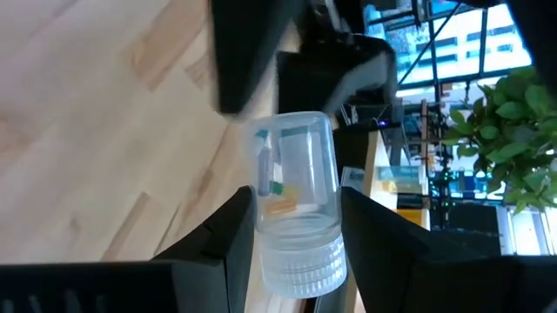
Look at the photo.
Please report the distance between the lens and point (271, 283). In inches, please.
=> 4.0 inches
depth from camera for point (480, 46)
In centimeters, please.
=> 362.5 centimeters
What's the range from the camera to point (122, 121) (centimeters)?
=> 24.0 centimeters
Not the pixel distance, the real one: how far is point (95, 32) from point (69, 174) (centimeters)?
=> 11.3 centimeters
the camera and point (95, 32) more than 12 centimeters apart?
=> yes
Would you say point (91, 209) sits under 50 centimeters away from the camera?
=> yes
